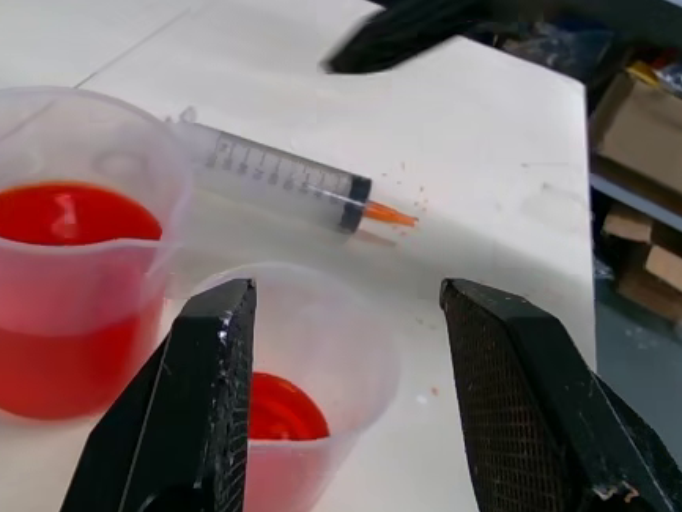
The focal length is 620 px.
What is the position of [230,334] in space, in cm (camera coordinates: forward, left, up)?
(7.8, 1.4, -1.0)

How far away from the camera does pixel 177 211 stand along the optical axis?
226 millimetres

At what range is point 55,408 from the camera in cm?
24.6

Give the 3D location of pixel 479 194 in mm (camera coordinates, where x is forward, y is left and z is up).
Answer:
(484, -104, 47)

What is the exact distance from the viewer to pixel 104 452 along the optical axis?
63mm

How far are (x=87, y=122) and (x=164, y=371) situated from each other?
21.5 cm

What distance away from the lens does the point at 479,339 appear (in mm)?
88

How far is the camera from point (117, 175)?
265 mm

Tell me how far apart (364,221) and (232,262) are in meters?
0.102

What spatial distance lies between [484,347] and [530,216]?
1.372ft

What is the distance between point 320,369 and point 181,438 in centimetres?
19.4

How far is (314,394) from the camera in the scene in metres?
0.261

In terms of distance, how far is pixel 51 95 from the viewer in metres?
0.244

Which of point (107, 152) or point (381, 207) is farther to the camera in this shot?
point (381, 207)

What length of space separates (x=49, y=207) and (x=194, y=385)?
22.2 centimetres

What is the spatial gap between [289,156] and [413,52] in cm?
12.6

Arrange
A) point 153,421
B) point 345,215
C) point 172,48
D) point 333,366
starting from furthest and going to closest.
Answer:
point 172,48 → point 345,215 → point 333,366 → point 153,421

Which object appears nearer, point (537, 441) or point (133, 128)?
point (537, 441)

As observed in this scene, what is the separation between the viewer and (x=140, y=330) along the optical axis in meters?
0.243

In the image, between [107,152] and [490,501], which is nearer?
[490,501]

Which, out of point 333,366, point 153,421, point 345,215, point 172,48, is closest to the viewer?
point 153,421

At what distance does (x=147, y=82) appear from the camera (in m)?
0.457

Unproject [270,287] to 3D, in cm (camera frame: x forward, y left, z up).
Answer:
(24.2, 2.8, -1.2)
